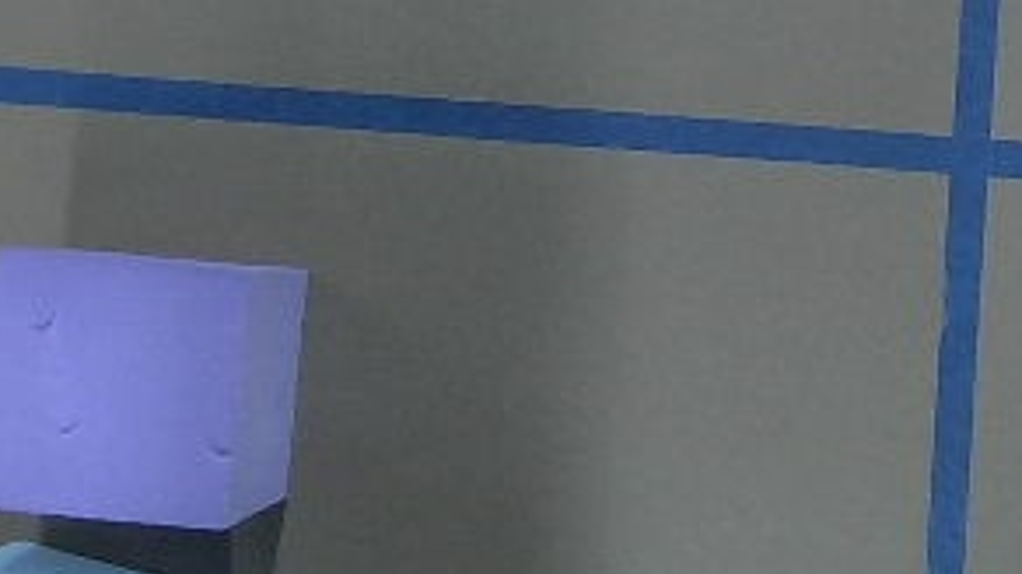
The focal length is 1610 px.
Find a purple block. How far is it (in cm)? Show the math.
Position in the image: (138, 376)
Edges: (124, 521), (148, 256)
Span in pixels = sqrt((148 - 124)**2 + (521 - 256)**2) = 266 px
Physical span ~ 6.0 cm
Depth = focal length * physical span / span in pixels = 1610 * 6.0 / 266 = 36.3 cm
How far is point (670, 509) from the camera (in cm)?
42.2
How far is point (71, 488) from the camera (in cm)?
37.0
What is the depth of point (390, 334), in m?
0.429
